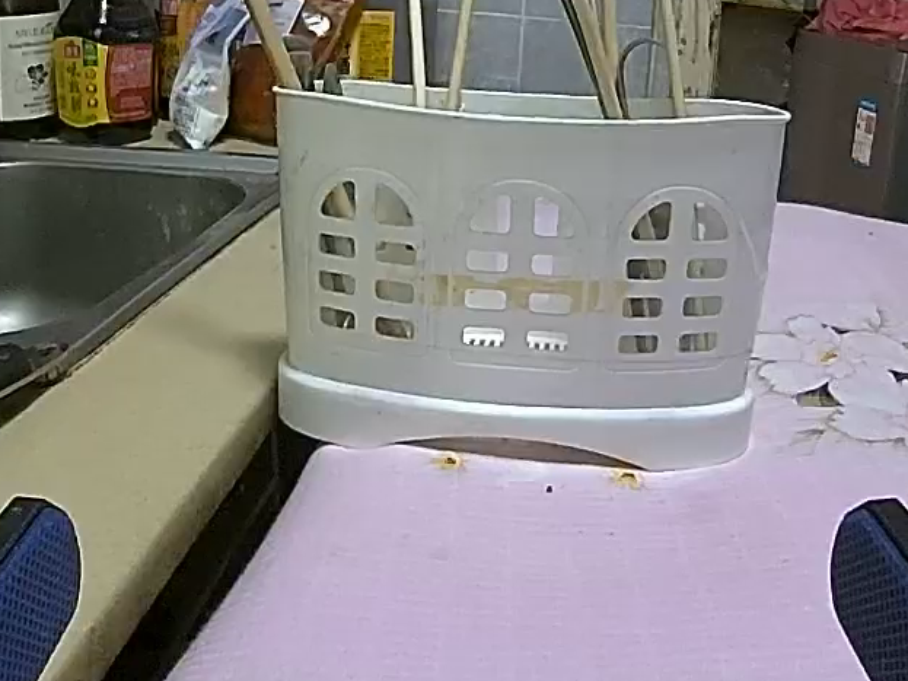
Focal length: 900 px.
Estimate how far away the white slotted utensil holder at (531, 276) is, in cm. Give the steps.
True span ≈ 17.7 cm
Edge pixels: (281, 240), (765, 280)
Apparent span = √((765 − 281)² + (280 − 240)²) = 486 px
Depth = focal length × true span / apparent span = 900 × 17.7 / 486 = 32.8 cm
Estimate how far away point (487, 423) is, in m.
0.316
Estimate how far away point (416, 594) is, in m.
0.240
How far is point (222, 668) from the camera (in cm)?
20.7
